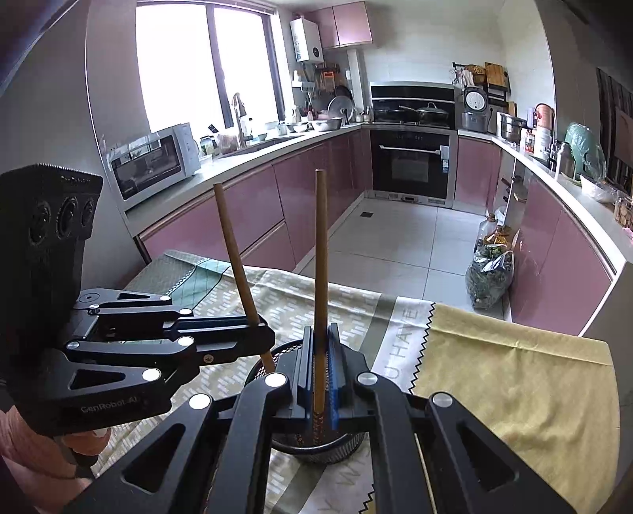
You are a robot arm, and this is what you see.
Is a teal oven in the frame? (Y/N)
N
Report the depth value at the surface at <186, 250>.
About 0.77 m from the camera.
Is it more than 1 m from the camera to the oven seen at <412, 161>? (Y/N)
Y
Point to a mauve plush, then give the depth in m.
I'd need a view that shows the mauve plush, and this one doesn't.
